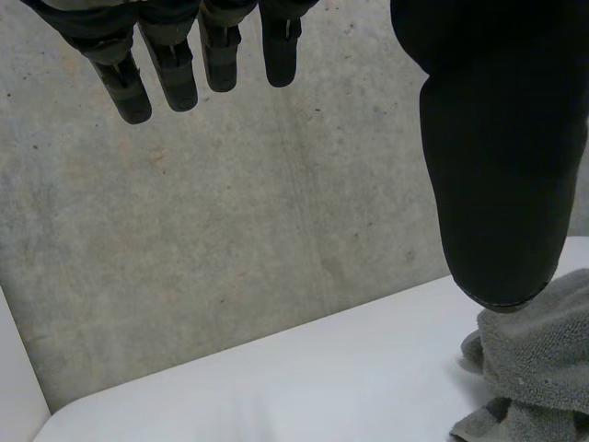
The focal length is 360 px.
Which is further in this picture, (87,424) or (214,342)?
(214,342)

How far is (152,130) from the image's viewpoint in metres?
0.67

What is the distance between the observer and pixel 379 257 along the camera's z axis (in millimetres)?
795

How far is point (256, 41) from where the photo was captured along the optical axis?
694 millimetres

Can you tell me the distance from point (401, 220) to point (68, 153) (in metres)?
0.67

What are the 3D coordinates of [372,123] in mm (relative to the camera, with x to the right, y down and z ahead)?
(162, -211, 760)

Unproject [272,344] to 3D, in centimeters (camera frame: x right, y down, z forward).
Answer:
(-4.4, 23.8, 71.1)

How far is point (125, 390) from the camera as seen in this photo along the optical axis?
2.201 ft

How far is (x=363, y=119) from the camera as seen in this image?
2.477ft

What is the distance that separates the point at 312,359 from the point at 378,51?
0.62 metres

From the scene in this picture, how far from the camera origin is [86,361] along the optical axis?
687mm

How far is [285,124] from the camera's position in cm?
72.2

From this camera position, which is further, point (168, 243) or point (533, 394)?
point (168, 243)

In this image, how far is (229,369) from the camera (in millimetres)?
654

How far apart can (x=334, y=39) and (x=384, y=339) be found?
23.13 inches

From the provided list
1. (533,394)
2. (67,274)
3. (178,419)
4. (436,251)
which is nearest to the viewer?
(533,394)

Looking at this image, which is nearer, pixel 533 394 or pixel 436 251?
pixel 533 394

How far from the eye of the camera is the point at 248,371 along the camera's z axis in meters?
0.63

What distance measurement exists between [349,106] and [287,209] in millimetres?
249

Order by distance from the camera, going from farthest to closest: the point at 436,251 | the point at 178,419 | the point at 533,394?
the point at 436,251 → the point at 178,419 → the point at 533,394

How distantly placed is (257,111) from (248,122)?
26mm

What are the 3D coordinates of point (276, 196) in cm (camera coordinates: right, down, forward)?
(-3.8, -5.6, 73.3)

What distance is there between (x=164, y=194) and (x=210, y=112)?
0.18 metres
